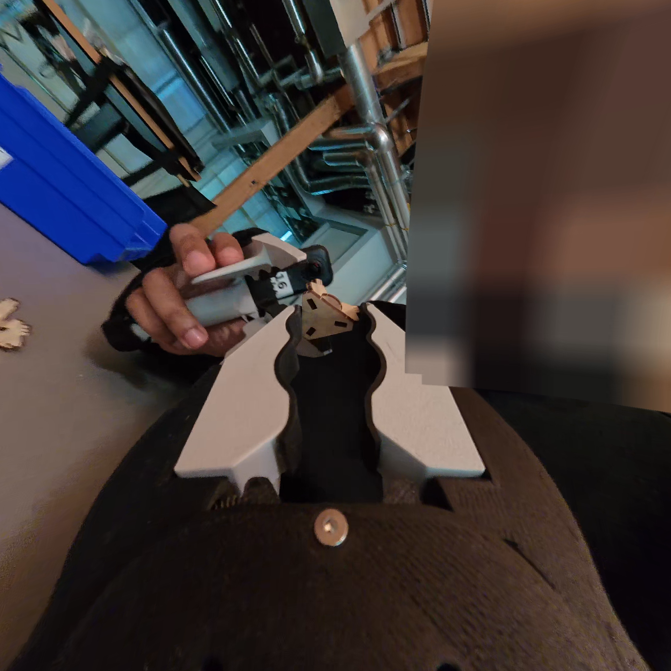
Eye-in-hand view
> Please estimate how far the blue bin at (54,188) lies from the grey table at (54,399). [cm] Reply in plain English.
That's roughly 29.8 cm.
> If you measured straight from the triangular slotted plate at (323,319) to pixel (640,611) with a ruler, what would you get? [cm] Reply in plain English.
Just about 22.7 cm.
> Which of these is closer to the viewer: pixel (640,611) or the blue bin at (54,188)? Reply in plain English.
Pixel (640,611) sits closer.
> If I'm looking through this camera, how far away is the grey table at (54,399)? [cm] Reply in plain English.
It's about 16.4 cm away.
